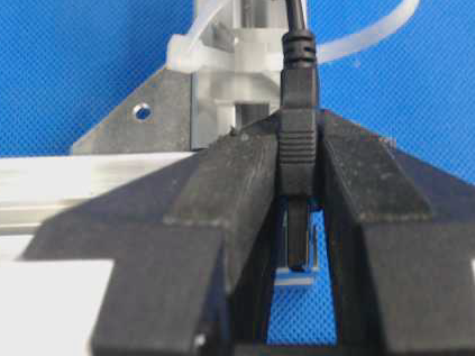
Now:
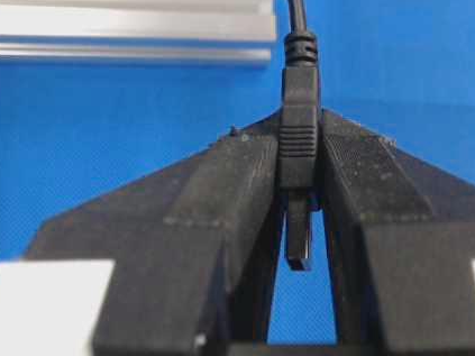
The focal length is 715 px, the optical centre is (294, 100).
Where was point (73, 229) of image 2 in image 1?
on the gripper
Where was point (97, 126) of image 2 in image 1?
out of view
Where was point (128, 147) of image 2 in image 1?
out of view
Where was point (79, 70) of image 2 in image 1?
hidden
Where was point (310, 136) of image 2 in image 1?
moved
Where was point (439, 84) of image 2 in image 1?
out of view
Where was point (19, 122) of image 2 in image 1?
out of view
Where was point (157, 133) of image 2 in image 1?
out of view
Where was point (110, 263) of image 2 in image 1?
on the gripper
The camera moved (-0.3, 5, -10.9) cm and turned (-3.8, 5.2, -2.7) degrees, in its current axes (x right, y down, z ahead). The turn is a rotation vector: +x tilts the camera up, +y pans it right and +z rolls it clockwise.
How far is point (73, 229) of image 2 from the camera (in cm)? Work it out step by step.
Same point in image 1: it moves with the camera, so can't triangulate
Depth ≈ 7.5 cm
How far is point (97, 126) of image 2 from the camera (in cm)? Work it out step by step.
Same point in image 1: out of view, so can't triangulate
Depth ≈ 27.6 cm
